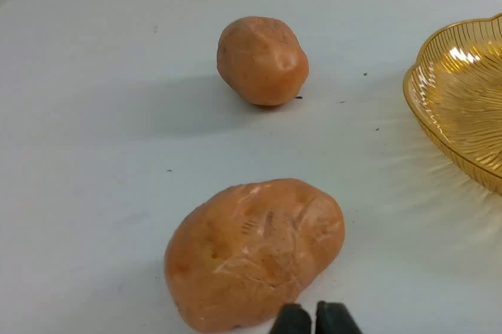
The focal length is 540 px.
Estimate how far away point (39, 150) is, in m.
0.401
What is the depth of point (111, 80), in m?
0.476
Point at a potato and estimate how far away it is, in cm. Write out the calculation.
Location: (256, 241)
Edges: (175, 304), (329, 195)
Span in the image = √((329 - 175)² + (304 - 195)²) = 189 px
Physical span ≈ 8.9 cm
Depth = focal length · physical span / span in the image = 540 · 8.9 / 189 = 25.4 cm
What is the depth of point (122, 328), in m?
0.274
